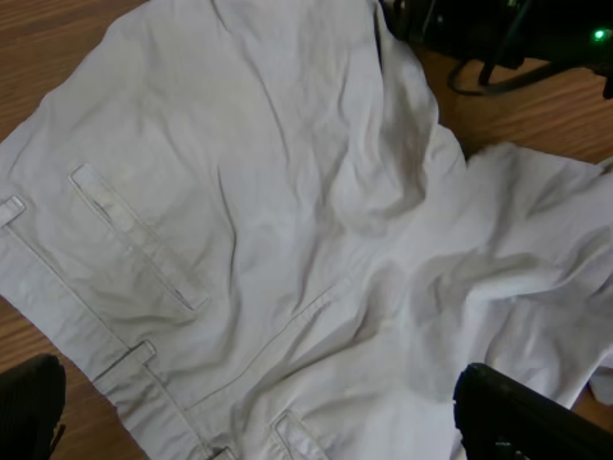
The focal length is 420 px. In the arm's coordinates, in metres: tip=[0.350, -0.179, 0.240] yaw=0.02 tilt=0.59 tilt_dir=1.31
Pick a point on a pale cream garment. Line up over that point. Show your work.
Pale cream garment: at (231, 217)
Where the gripper would land: (205, 302)
Error right in the picture ≈ 0.019 m
Error up in the picture ≈ 0.071 m
Picture right, in the arm's axes = (cos(yaw), sin(yaw)) = (cos(0.02), sin(0.02)) = (1.000, 0.020)
Picture up, in the arm's axes = (-sin(yaw), cos(yaw)) = (-0.020, 1.000)
Move = error right · picture right + error up · picture up = 0.019 · (1.000, 0.020) + 0.071 · (-0.020, 1.000) = (0.018, 0.071) m
Target = tip + move = (0.350, -0.179) + (0.018, 0.071) = (0.368, -0.108) m
Distance to move = √(0.018² + 0.071²) = 0.073 m
Lined up before moving (within 0.02 m)? 0.073 ≥ 0.02, so no
